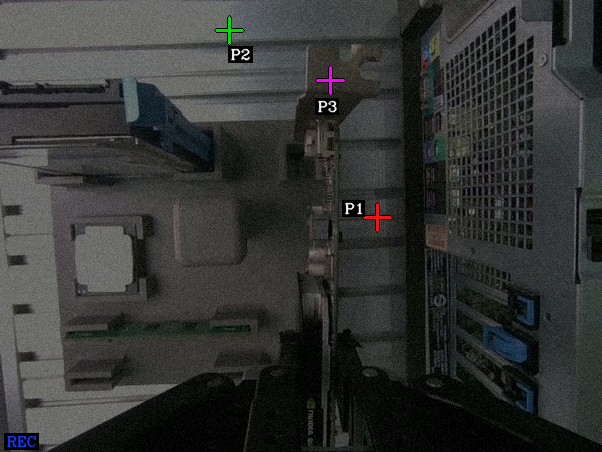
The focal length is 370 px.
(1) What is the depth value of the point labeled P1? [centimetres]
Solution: 30.4
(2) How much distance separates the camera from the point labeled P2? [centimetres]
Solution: 28.9
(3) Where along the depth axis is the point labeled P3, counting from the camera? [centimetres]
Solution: 10.9
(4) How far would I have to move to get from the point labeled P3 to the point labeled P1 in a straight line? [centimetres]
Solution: 20.5
